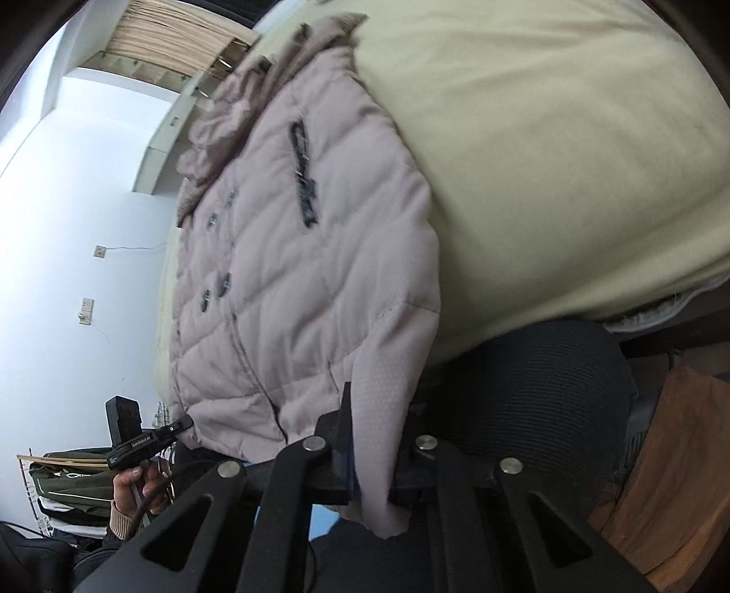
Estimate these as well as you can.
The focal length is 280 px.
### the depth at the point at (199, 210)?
Approximately 39.1 centimeters

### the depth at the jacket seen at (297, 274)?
Approximately 17.5 centimeters

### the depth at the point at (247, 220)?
Approximately 23.9 centimeters

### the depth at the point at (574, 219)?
Approximately 9.6 centimeters

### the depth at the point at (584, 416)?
Approximately 8.5 centimeters

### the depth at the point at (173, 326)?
Approximately 40.0 centimeters

